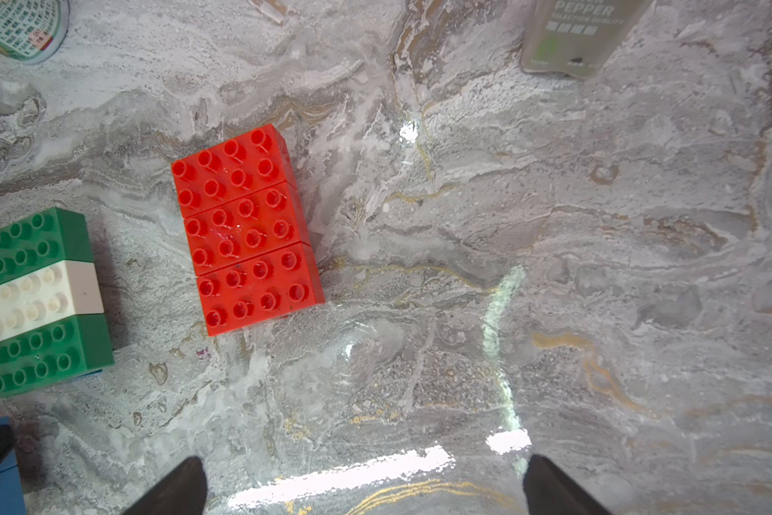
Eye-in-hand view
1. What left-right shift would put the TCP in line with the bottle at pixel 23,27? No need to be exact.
0.24 m left
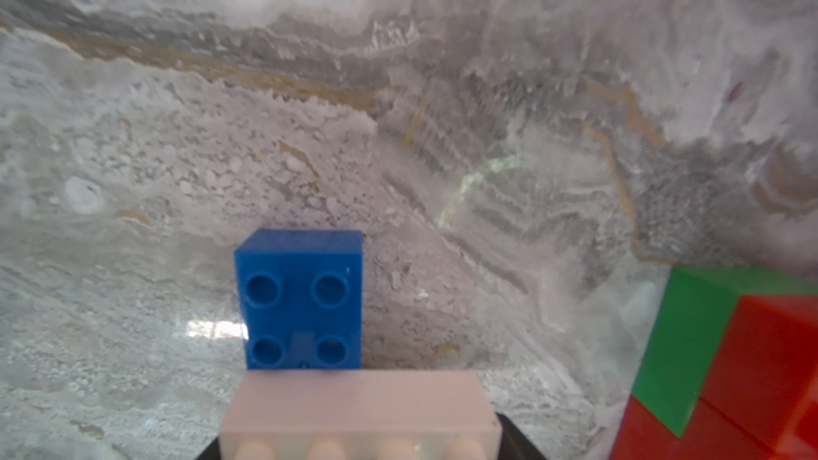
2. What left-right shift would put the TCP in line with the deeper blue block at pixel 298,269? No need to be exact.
0.02 m left
